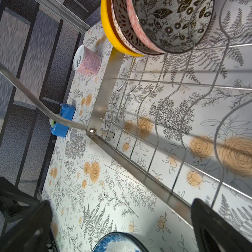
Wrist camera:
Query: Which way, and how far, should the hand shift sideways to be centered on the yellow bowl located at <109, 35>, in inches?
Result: 0.7 in left.
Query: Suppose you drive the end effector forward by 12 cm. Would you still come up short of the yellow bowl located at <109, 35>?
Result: Yep.
